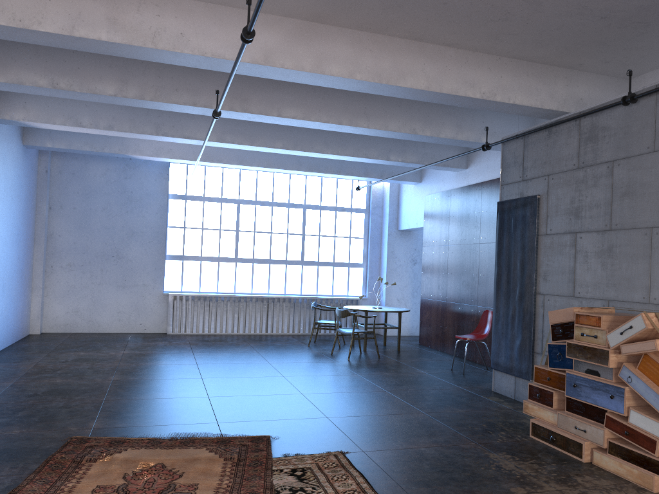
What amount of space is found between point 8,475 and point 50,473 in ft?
0.98

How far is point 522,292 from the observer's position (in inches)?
273

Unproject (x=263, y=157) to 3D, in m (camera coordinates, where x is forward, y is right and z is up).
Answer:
(11.29, -1.79, 2.01)

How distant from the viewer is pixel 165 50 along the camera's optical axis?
205 inches

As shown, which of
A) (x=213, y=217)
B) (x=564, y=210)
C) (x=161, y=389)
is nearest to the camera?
(x=564, y=210)

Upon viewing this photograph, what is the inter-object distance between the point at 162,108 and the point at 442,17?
12.2 ft

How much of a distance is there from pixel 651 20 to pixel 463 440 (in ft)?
14.0

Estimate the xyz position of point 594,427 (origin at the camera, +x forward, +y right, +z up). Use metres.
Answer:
(4.72, 2.00, -1.39)

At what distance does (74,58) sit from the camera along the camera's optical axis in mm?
6619

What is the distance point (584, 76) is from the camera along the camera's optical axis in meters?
6.70

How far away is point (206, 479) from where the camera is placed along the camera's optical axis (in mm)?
3971

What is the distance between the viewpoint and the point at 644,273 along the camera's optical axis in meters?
5.26

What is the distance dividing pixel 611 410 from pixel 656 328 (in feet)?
2.64

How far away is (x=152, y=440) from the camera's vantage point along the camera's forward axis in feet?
15.8

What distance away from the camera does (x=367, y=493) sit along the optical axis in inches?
152

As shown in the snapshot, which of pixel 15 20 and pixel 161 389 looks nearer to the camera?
pixel 15 20

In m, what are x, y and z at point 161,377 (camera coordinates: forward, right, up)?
(7.50, -2.53, -1.56)

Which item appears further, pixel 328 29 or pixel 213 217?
pixel 213 217

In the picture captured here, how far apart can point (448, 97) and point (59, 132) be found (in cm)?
737

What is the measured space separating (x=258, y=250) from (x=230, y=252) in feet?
2.04

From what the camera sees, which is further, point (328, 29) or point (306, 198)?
point (306, 198)

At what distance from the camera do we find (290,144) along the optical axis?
9.46 meters

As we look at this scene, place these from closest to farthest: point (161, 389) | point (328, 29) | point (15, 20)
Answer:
point (15, 20), point (328, 29), point (161, 389)
